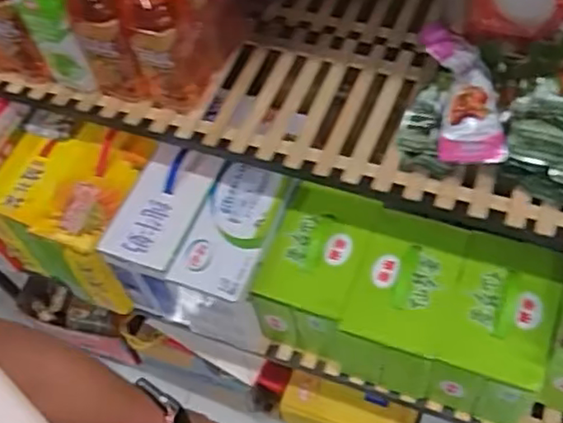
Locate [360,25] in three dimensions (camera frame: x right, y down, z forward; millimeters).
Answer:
(122, -285, 981)

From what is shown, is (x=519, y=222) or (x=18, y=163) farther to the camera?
(x=18, y=163)

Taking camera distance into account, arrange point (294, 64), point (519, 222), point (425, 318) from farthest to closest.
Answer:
point (294, 64)
point (425, 318)
point (519, 222)

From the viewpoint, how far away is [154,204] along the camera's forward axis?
978mm

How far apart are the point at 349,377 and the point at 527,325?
0.298m

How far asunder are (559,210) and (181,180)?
0.543 m

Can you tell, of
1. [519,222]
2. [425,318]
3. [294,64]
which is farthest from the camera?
[294,64]

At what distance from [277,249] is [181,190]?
0.567 feet

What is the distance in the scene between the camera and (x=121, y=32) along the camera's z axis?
81.1 centimetres

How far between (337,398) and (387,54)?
63.0 centimetres

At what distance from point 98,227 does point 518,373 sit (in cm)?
62.2

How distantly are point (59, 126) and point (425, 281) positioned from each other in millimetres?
626

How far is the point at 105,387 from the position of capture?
1.844 ft

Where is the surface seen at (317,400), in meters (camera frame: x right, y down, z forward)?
(0.068, 0.352, 1.197)

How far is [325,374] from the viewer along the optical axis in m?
1.031

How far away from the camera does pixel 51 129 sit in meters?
1.052

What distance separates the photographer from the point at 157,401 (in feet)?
1.997

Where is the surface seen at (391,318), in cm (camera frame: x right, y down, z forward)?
(15.3, 14.8, 88.5)

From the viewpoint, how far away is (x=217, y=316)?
0.971 meters

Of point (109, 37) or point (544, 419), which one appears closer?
point (109, 37)

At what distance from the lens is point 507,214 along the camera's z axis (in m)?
0.787

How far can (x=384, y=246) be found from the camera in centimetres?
94.7

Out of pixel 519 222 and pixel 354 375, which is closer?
pixel 519 222
